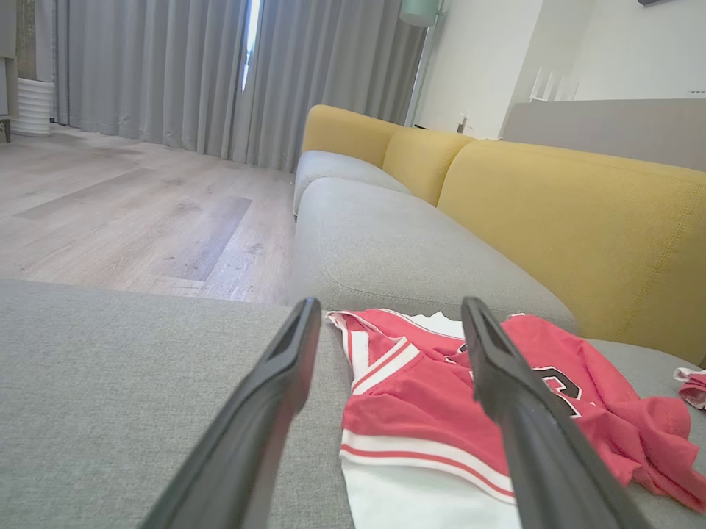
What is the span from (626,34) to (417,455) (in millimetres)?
1974

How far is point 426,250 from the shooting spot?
0.780 meters

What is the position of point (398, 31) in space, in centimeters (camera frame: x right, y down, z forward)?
(42.0, -211.4, 327.6)

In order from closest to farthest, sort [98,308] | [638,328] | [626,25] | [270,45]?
[98,308] < [638,328] < [626,25] < [270,45]

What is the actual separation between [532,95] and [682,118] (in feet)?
3.090

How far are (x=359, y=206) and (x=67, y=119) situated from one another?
11.038ft

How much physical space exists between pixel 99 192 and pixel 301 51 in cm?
224.4

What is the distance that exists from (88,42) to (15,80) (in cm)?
106.9

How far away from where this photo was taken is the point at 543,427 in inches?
2.70

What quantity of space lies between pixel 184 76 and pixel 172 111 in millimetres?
309

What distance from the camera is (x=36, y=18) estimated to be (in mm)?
2679

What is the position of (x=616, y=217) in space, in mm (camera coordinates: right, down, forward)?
(562, -103, 712)

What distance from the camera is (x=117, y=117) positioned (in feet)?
10.649

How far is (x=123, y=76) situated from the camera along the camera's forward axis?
10.314ft

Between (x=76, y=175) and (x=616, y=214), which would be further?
(x=76, y=175)

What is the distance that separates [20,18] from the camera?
7.770 ft

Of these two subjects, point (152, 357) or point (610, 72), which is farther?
point (610, 72)

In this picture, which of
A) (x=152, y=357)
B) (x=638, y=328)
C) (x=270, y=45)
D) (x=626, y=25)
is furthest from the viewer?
(x=270, y=45)

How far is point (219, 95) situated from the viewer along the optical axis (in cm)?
328.6

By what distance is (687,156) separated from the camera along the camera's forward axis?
0.862 metres

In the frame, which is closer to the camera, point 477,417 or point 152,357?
point 477,417

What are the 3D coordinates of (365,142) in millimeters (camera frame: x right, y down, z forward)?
(98, -907, 2711)

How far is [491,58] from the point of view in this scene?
2013 mm
